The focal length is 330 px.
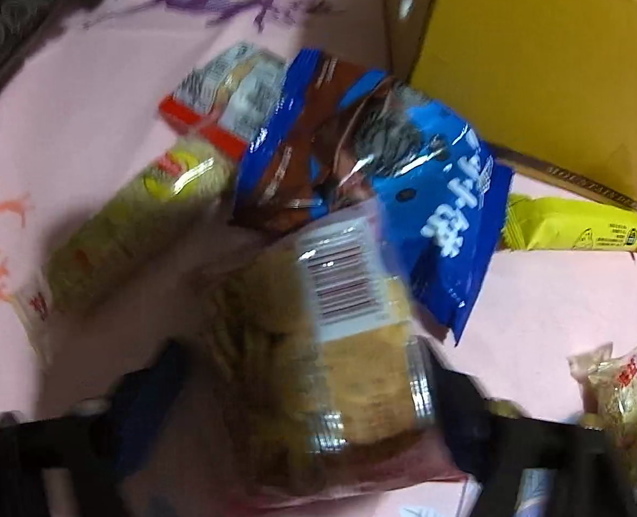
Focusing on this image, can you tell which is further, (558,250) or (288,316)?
(558,250)

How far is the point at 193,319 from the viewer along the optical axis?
11.7 centimetres

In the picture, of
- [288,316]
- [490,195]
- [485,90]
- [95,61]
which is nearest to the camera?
[288,316]

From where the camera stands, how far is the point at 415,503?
0.321ft

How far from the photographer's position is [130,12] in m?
0.200

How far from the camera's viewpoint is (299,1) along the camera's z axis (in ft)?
0.677

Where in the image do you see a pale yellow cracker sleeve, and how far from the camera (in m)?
[124, 237], 0.107 m

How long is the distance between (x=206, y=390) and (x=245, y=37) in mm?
206

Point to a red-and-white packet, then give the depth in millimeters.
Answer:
(221, 97), 130 millimeters

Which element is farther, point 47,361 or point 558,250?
point 558,250

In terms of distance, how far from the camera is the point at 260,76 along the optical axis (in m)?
0.129

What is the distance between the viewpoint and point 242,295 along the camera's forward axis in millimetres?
91

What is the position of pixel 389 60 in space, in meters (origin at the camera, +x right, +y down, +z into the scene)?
(0.046, -0.124, 0.179)

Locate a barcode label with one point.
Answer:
(344, 275)

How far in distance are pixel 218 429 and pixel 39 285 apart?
108 mm

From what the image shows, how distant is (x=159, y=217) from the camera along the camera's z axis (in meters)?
0.112

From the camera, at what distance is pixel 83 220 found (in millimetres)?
130

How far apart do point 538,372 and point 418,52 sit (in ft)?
0.467

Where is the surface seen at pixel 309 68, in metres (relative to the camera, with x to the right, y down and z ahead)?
(-0.003, -0.082, 0.127)

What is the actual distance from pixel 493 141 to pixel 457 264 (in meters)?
0.074

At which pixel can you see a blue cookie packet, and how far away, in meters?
(449, 210), 0.109 meters
